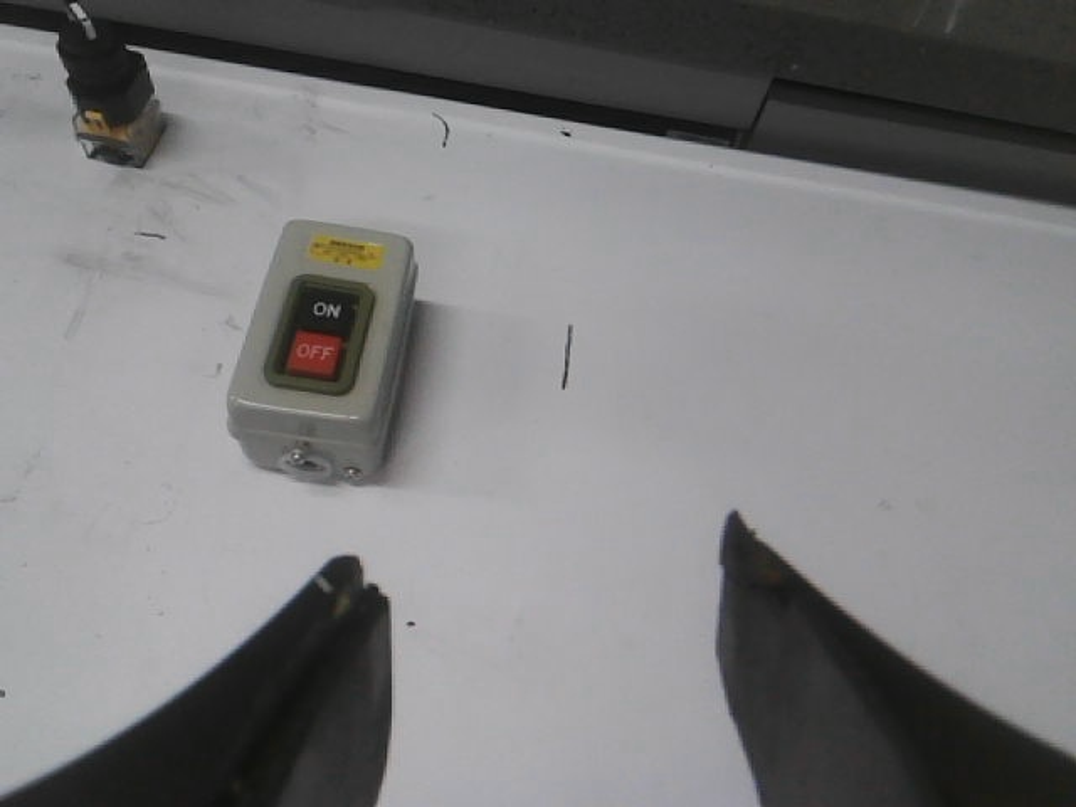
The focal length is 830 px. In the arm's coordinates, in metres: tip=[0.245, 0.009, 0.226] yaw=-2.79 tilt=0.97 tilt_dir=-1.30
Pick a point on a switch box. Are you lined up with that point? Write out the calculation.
Switch box: pixel (311, 394)
Going straight down, the gripper lands: below the image
Gap right in the image ~ -0.071 m
Gap up in the image ~ 0.134 m
Image right, in the arm's axes = (cos(yaw), sin(yaw)) = (cos(-2.79), sin(-2.79)) = (-0.939, -0.344)
Image up, in the arm's axes = (-sin(yaw), cos(yaw)) = (0.344, -0.939)
Move = gap right * image right + gap up * image up = -0.071 * (-0.939, -0.344) + 0.134 * (0.344, -0.939) = (0.113, -0.101) m
New position = tip + move = (0.245, 0.009) + (0.113, -0.101) = (0.358, -0.092) m
Length of the move = sqrt(0.113**2 + (-0.101)**2) = 0.152 m
Lined up (within 0.02 m)? 0.152 >= 0.02, so no
